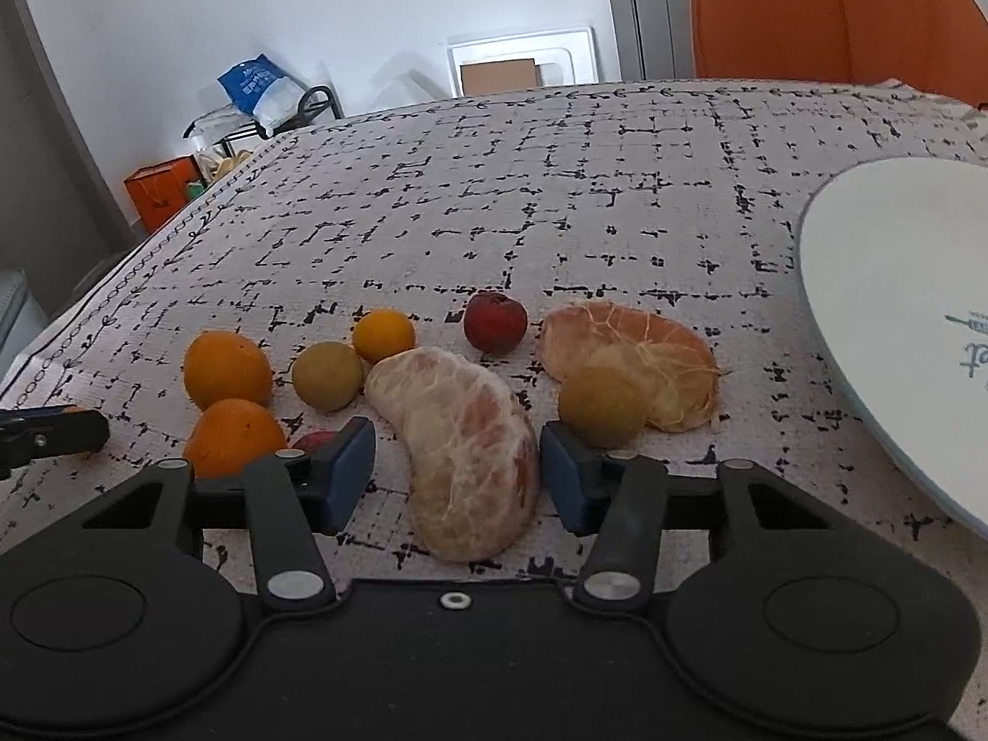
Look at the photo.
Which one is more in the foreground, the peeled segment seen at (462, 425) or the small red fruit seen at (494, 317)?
peeled segment

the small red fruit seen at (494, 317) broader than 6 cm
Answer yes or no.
no

